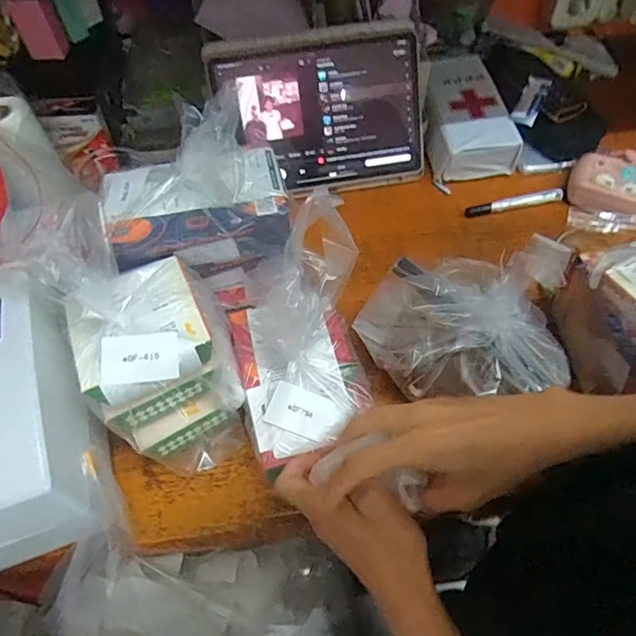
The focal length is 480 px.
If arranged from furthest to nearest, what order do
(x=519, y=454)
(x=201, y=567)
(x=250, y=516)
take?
1. (x=201, y=567)
2. (x=250, y=516)
3. (x=519, y=454)

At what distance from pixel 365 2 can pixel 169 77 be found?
1.160 ft

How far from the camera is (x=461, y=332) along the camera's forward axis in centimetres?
41.3

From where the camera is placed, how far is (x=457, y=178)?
704 millimetres

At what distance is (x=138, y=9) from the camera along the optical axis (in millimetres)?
765

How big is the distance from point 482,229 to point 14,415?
58.1cm

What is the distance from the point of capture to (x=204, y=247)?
0.47 m

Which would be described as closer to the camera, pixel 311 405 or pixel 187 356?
pixel 187 356

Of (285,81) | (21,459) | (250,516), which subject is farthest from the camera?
(285,81)

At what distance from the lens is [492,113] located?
70.3 cm

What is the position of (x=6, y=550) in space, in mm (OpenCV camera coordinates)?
(-250, 186, 388)

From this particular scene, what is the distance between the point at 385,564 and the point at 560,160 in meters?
0.64

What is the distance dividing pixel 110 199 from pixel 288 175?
0.951 feet

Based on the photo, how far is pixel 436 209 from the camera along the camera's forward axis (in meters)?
0.68

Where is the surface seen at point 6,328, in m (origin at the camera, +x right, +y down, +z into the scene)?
(-0.247, 0.008, 0.382)

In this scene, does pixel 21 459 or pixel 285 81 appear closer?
pixel 21 459

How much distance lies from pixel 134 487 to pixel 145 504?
2.3 centimetres

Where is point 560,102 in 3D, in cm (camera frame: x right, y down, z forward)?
(35.2, -31.3, 70.5)

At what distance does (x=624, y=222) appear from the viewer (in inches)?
25.00

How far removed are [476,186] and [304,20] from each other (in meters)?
0.36

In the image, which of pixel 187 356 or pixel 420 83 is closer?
pixel 187 356

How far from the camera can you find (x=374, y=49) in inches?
25.16

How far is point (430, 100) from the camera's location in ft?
2.37
